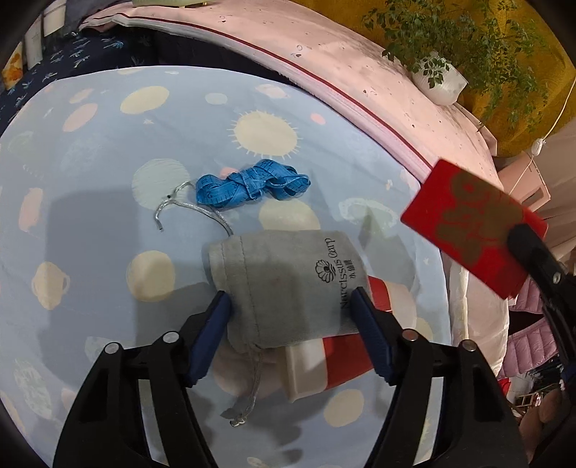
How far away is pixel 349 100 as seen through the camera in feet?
0.775

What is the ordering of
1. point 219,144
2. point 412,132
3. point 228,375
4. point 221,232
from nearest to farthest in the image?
point 228,375 → point 221,232 → point 219,144 → point 412,132

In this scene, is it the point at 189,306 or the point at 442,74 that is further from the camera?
the point at 442,74

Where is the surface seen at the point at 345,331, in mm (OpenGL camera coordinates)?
(29, -50, -105)

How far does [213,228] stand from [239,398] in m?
0.113

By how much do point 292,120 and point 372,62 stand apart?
0.371 m

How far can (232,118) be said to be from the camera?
186mm

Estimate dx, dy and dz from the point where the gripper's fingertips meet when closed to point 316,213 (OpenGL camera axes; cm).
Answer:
(2.2, 5.1, -4.6)

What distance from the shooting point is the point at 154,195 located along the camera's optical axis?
0.445ft

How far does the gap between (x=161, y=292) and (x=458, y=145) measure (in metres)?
0.580

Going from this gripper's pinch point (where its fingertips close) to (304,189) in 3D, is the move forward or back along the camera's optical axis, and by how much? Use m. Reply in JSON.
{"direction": "forward", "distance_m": 0.040}

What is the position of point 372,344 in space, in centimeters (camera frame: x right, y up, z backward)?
(3.4, -4.6, -7.9)

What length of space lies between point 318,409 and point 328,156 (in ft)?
0.723

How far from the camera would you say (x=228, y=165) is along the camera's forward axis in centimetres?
16.6

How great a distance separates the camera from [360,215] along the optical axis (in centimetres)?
19.4

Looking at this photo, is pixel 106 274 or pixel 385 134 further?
pixel 385 134

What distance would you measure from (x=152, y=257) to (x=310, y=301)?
3.92 inches

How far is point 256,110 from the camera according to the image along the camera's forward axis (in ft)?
0.662

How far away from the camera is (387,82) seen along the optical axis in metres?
0.326

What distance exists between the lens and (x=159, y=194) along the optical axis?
137 millimetres

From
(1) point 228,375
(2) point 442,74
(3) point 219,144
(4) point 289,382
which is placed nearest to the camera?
(4) point 289,382

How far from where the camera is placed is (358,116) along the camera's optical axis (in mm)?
243

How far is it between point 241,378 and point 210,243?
0.292 feet

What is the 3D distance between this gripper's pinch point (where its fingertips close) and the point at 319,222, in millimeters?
67

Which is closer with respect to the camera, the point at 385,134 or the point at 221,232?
the point at 221,232

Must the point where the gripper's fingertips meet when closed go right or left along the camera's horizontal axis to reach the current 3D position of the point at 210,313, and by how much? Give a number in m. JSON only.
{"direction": "left", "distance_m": 0.033}

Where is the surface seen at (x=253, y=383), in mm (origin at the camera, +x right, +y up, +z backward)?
(-21, -92, -112)
